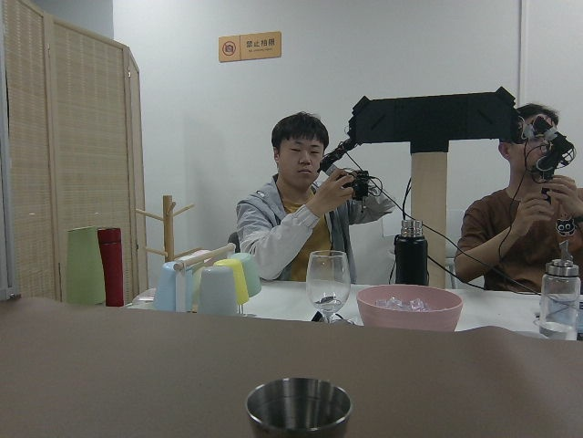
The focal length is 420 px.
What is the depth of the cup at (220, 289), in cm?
74.4
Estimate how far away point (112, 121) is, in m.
1.821
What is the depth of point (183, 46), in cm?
267.1
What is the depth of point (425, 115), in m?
1.147
